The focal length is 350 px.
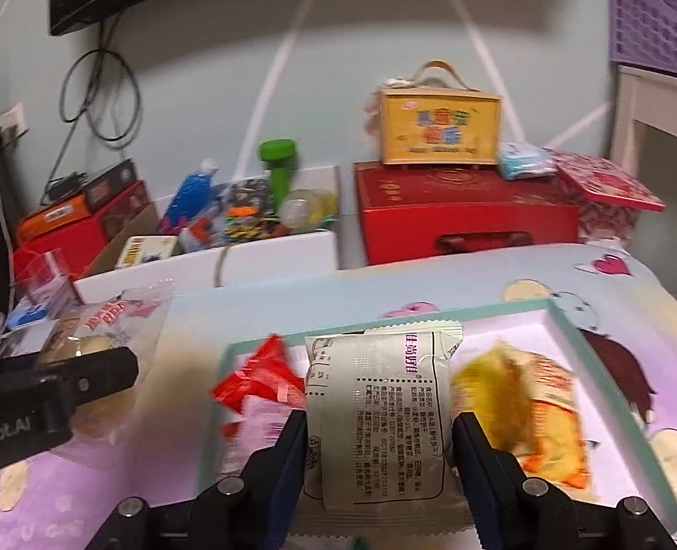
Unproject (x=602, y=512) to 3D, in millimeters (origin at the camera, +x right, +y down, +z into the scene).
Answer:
(60, 53, 50)

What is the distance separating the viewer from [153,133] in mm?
630

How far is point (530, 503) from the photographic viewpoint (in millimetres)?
56

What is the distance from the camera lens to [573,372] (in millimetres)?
236

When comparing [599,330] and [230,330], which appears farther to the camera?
[230,330]

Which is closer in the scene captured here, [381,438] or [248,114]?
[381,438]

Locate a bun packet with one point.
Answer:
(97, 335)

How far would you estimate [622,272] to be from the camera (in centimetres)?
33.2

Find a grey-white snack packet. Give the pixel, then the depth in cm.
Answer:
(381, 415), 10.6 cm

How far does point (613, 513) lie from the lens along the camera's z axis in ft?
0.159

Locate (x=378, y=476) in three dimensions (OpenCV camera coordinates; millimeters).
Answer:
(11, 60, 94)

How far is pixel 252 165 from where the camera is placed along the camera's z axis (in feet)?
2.225

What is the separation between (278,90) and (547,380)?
2.101 ft

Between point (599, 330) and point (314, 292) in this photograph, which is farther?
point (314, 292)

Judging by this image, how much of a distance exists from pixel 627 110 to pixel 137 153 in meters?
1.010

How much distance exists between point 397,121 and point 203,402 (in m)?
0.490

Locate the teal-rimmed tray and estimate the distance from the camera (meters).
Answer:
(607, 383), 0.193 meters

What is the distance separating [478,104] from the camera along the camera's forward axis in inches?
20.01

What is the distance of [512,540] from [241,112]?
719mm

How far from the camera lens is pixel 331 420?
0.349 ft
